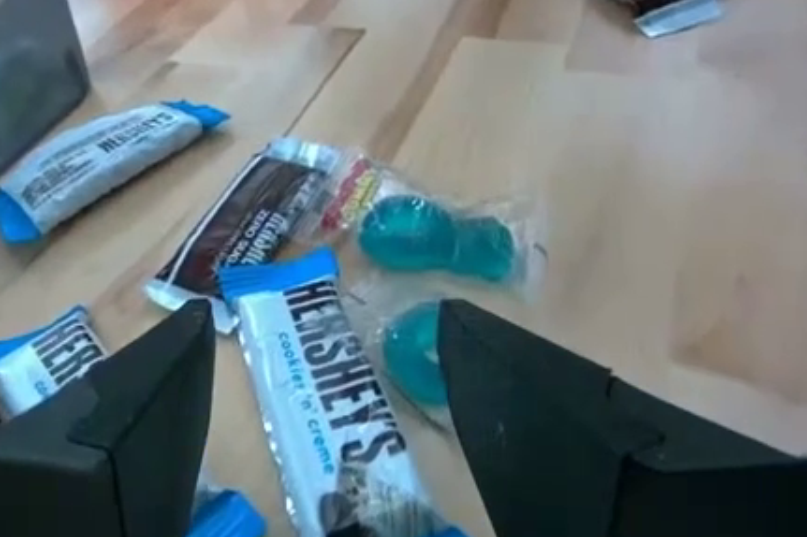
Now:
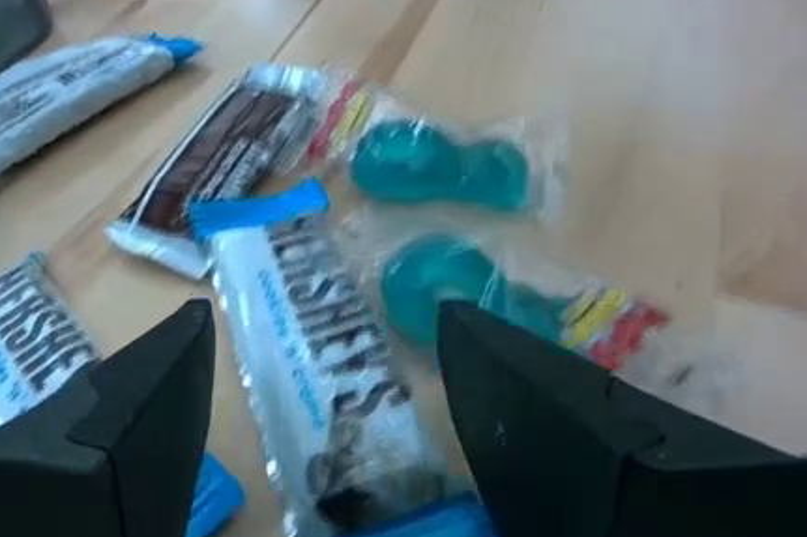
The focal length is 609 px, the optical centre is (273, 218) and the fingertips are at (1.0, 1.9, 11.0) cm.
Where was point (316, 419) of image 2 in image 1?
[328, 463]
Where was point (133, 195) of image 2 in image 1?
[168, 256]
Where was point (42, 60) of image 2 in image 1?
[86, 127]
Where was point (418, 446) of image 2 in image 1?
[411, 489]
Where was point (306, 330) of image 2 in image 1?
[319, 385]
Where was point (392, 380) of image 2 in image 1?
[391, 432]
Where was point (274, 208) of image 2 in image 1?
[292, 273]
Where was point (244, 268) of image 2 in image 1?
[266, 328]
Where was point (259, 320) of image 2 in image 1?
[279, 376]
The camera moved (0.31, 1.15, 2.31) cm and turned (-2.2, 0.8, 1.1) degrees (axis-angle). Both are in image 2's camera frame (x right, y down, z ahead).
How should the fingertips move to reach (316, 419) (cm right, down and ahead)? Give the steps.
Match in image 1: (328, 463)
Lens distortion: small, but the shift is too small to rely on once the turn is undone
Depth ≈ 10.6 cm
Right of the camera = (x - centre x) × depth / focal length = (316 - 273) × 10.6 / 609 = 0.7 cm
Down from the camera = (y - centre y) × depth / focal length = (419 - 218) × 10.6 / 609 = 3.5 cm
Offset = (right, down, depth) - fingertips = (0.7, 3.5, 10.6) - (1.0, 1.9, 11.0) = (-0.3, 1.6, -0.4) cm
Between the fingers? maybe
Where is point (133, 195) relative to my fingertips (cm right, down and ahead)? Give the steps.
Match in image 1: (168, 256)
Lens distortion: small
With the camera's turn undone = (168, 256) rotated by (2.2, -0.8, -1.1) degrees = (160, 235)
Parallax in y = 235 - 195 = 40 px
Pixels from centre = 235 - 218 = 17 px
Depth = (focal length × move down - pixels from centre × move ahead) / parallax = (609 × 1.15 - 17 × 2.31) / 40 = (700.35 - 39.27) / 40 = 661.08 / 40 = 16.5 cm
Right of the camera = (x - centre x) × depth / focal length = (133 - 273) × 16.5 / 609 = -3.8 cm
Down from the camera = (y - centre y) × depth / focal length = (195 - 218) × 16.5 / 609 = -0.6 cm
Offset = (right, down, depth) - fingertips = (-3.8, -0.6, 16.5) - (1.0, 1.9, 11.0) = (-4.8, -2.5, 5.5) cm
Between the fingers? no
